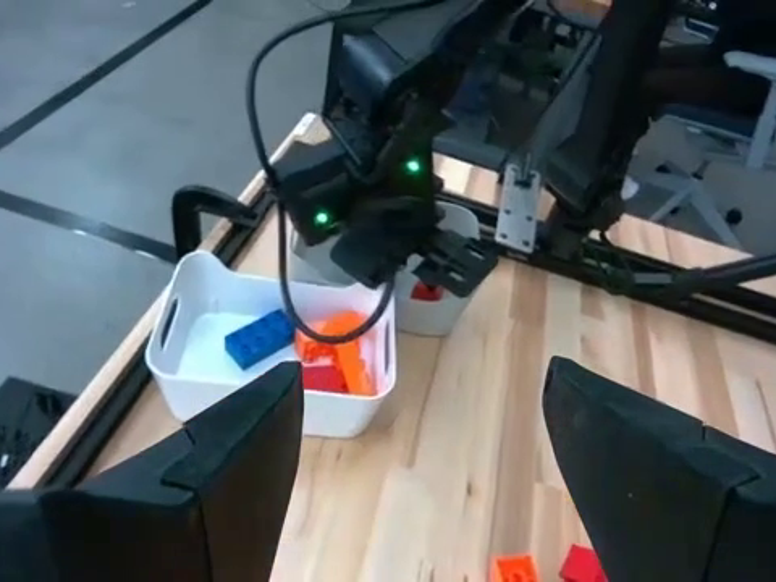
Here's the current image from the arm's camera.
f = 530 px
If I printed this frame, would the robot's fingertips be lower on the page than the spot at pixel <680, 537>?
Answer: No.
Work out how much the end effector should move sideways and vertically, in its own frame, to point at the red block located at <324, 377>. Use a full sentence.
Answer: The gripper should go 2 in to the left and 7 in down.
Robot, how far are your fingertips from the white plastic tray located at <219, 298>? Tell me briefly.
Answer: I'd put it at 17 in.
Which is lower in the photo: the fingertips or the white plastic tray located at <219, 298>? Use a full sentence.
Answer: The fingertips are lower in the photo.
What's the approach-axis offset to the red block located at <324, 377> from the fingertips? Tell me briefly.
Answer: 13 in or so.
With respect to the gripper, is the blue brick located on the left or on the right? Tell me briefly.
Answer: left
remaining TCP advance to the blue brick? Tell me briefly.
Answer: 14 in ahead.
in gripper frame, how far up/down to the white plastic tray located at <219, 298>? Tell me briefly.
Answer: It's 5 in down.
